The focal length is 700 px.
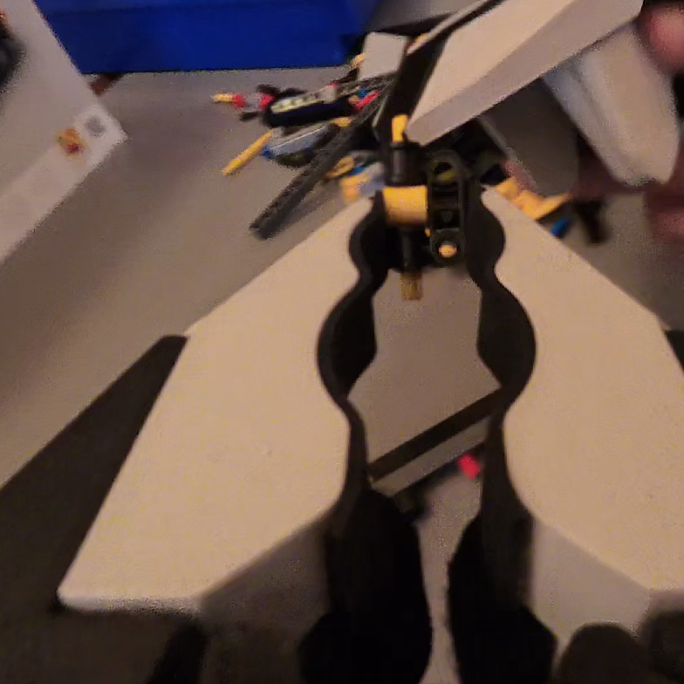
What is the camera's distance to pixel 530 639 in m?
0.21

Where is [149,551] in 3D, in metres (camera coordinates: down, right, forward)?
(0.019, -0.018, 0.073)

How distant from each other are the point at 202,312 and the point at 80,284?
77 mm

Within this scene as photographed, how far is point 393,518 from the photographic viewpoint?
0.803 feet

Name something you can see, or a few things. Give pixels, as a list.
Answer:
- grey table (668, 296)

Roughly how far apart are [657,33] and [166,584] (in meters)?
0.16

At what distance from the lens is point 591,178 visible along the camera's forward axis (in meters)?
0.21

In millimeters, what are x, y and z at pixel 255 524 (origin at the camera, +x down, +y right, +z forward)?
(18, -8, 74)

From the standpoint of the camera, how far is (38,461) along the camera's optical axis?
0.08 metres

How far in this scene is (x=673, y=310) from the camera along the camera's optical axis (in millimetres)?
273

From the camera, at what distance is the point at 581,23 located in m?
0.14

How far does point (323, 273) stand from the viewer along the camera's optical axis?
108mm

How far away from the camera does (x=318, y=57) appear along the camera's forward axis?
1.576 ft
